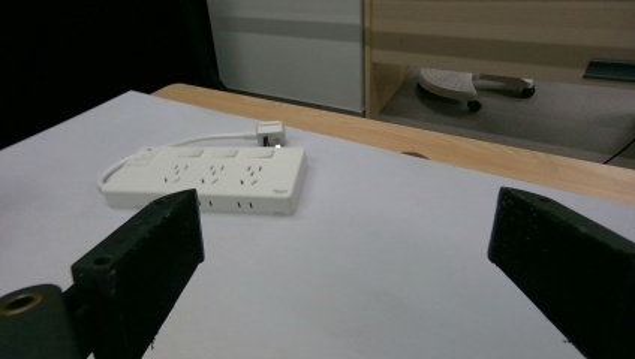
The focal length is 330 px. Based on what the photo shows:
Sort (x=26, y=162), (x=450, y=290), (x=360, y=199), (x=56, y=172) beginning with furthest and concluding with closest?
(x=26, y=162) > (x=56, y=172) > (x=360, y=199) > (x=450, y=290)

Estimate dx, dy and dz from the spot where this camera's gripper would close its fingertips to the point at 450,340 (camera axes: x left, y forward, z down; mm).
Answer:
(-81, 106, 103)

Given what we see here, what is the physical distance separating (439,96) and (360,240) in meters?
1.771

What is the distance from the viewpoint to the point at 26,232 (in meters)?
0.342

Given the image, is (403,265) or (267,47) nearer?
(403,265)

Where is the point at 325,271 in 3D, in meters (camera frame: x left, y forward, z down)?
(-0.007, 0.271, 0.077)

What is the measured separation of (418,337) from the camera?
222 mm

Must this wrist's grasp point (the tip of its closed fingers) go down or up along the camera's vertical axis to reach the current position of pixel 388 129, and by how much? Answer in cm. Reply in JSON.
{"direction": "up", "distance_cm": 8.0}

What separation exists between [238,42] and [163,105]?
52.91 inches

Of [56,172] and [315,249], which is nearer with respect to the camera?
[315,249]

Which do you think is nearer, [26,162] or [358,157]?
[358,157]

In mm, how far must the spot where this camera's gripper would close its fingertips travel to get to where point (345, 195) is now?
232

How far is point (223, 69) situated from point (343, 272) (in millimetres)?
1904

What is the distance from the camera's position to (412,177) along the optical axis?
357 mm

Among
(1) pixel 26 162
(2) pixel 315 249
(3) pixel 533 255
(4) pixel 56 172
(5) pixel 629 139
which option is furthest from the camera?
(5) pixel 629 139

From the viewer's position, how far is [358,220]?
31.4 cm

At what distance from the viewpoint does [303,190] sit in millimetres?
355

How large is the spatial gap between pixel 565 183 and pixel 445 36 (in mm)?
1152

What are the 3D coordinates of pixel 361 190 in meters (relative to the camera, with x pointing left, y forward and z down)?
(-0.048, 0.347, 0.012)

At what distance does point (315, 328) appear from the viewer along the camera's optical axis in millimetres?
234

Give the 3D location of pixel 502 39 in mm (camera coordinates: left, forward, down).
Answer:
(-705, 1228, -531)

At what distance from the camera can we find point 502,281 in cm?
24.9

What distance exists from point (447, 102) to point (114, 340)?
194.2 cm

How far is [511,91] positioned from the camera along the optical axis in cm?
182.7

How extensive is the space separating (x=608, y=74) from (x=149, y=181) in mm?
1428

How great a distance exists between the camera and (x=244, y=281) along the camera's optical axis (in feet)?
0.886

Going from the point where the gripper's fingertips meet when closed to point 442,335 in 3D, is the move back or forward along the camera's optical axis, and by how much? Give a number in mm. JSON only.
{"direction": "forward", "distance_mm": 109}
